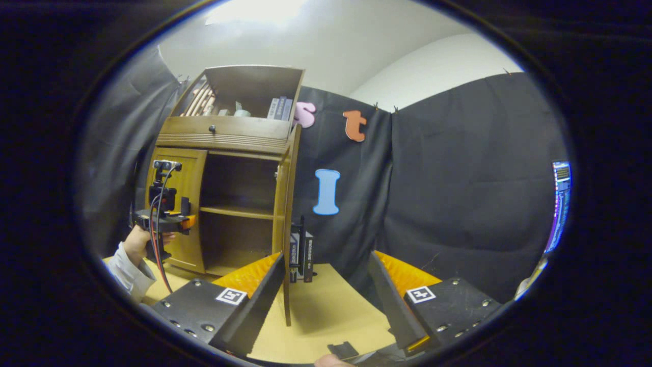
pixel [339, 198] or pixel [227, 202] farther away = pixel [339, 198]
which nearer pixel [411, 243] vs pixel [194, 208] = pixel [194, 208]
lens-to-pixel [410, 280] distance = 0.090m
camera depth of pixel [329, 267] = 0.866m
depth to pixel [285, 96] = 0.800m
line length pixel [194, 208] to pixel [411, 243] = 1.094m
